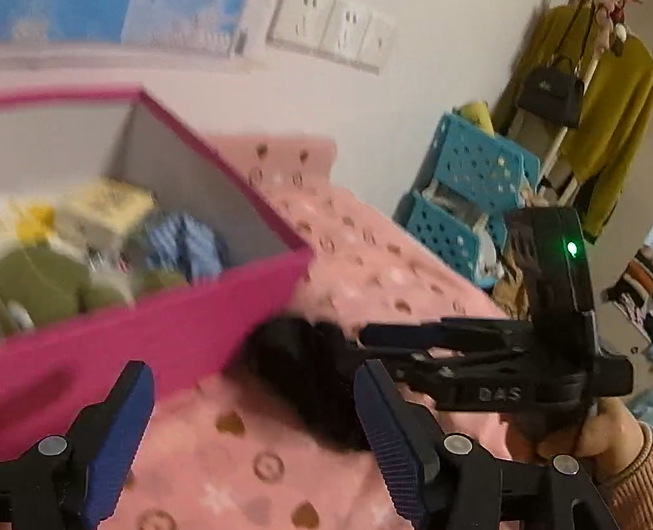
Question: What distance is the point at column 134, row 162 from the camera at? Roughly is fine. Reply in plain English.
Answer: The depth is 34 centimeters.

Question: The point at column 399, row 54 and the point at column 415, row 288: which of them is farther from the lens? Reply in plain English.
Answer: Probably the point at column 399, row 54.

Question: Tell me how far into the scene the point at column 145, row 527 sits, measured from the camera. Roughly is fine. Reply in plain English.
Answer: 16 centimeters or so.

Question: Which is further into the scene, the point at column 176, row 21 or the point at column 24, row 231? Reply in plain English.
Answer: The farther one is the point at column 176, row 21.

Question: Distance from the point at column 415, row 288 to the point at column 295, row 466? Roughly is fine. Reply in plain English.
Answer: Somewhere around 27 centimeters.

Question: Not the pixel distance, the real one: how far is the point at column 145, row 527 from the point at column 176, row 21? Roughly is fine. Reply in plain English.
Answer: Estimated: 41 centimeters.

